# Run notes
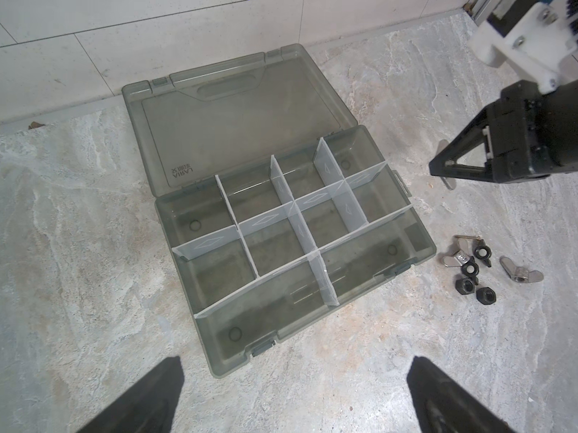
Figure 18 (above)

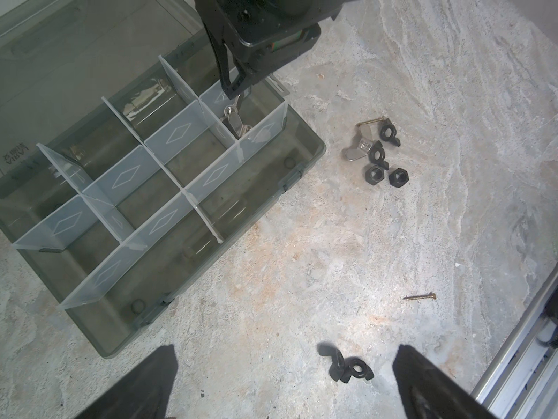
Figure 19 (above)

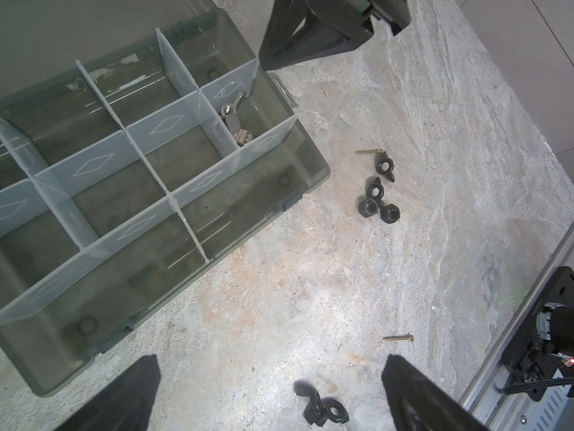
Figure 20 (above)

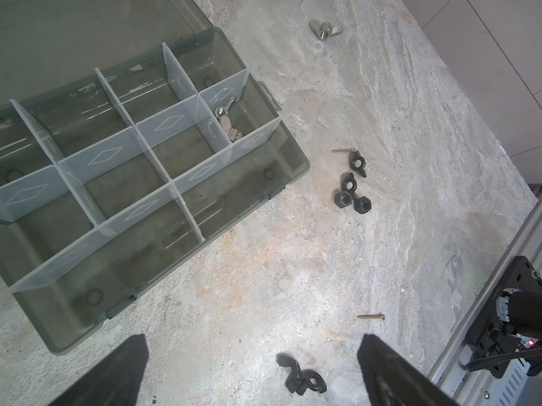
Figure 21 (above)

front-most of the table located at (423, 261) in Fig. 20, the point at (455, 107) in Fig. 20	The table located at (423, 261) in Fig. 20.
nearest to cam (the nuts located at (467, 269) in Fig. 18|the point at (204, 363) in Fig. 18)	The point at (204, 363) in Fig. 18.
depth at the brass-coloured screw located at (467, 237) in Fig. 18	37.0 cm.
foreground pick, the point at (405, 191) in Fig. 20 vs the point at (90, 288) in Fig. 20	The point at (90, 288) in Fig. 20.
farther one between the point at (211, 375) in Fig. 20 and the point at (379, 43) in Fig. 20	The point at (379, 43) in Fig. 20.
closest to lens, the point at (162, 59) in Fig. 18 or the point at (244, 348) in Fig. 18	The point at (244, 348) in Fig. 18.
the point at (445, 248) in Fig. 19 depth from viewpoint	30.3 cm.
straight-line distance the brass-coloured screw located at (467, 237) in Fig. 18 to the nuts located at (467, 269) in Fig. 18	4.9 cm.
